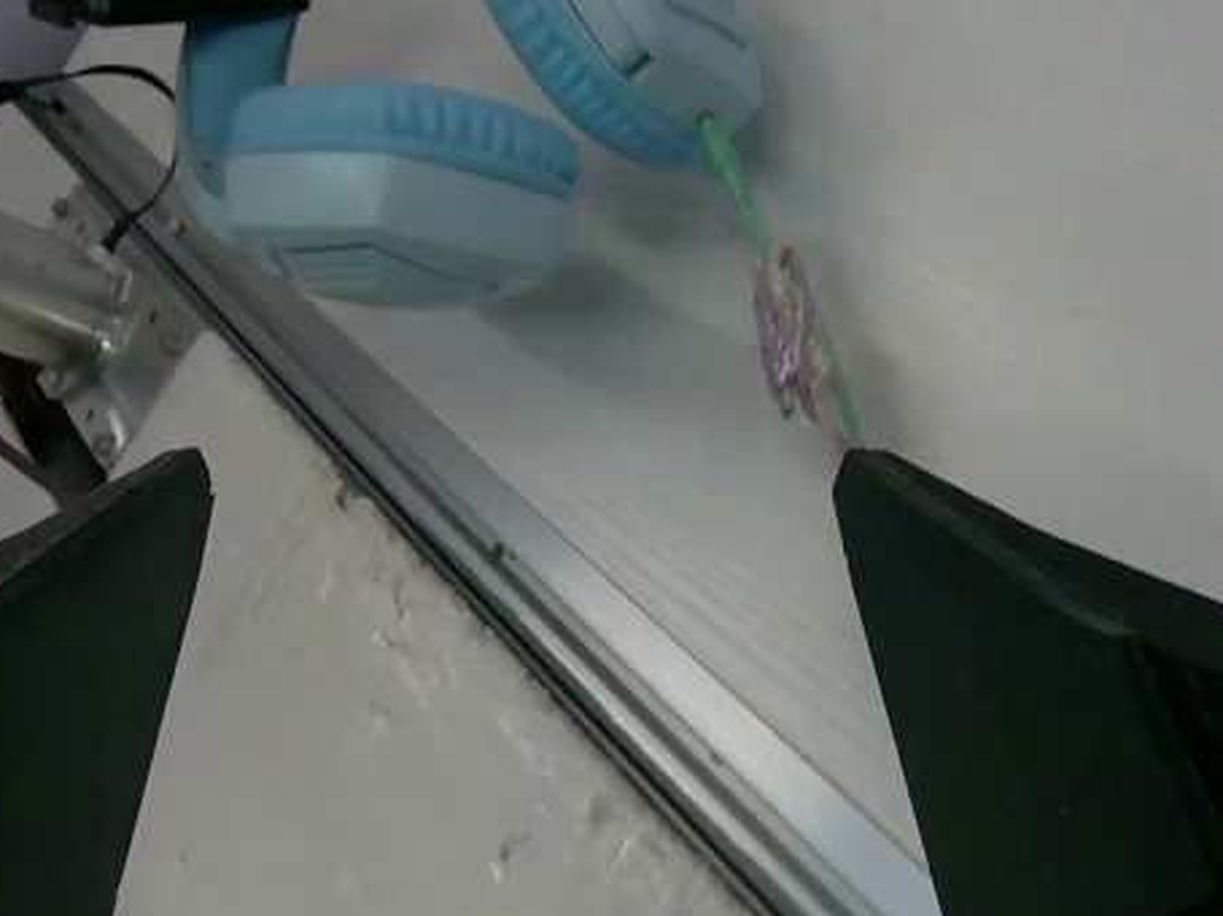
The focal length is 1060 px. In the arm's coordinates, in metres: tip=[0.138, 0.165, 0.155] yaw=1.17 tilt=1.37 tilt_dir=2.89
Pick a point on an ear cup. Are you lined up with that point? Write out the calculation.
Ear cup: at (558, 52)
Where the gripper would land, going straight down: (913, 642)
Error right in the image ≈ -0.042 m
Error up in the image ≈ 0.150 m
Image right, in the arm's axes = (cos(yaw), sin(yaw)) = (cos(1.17), sin(1.17)) = (0.390, 0.921)
Image up, in the arm's axes = (-sin(yaw), cos(yaw)) = (-0.921, 0.390)
Move = error right · image right + error up · image up = -0.042 · (0.390, 0.921) + 0.150 · (-0.921, 0.390) = (-0.155, 0.020) m
New position = tip + move = (0.138, 0.165) + (-0.155, 0.020) = (-0.017, 0.185) m
Length of the move = √((-0.155)² + 0.020²) = 0.156 m
Lined up (within 0.02 m)? 0.156 ≥ 0.02, so no
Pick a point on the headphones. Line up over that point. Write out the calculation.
Headphones: at (373, 192)
Where the gripper would land, going straight down: (913, 642)
Error right in the image ≈ -0.076 m
Error up in the image ≈ 0.099 m
Image right, in the arm's axes = (cos(yaw), sin(yaw)) = (cos(1.17), sin(1.17)) = (0.390, 0.921)
Image up, in the arm's axes = (-sin(yaw), cos(yaw)) = (-0.921, 0.390)
Move = error right · image right + error up · image up = -0.076 · (0.390, 0.921) + 0.099 · (-0.921, 0.390) = (-0.121, -0.031) m
New position = tip + move = (0.138, 0.165) + (-0.121, -0.031) = (0.017, 0.134) m
Length of the move = √((-0.121)² + (-0.031)²) = 0.125 m
Already lined up (within 0.02 m)? 0.125 ≥ 0.02, so no
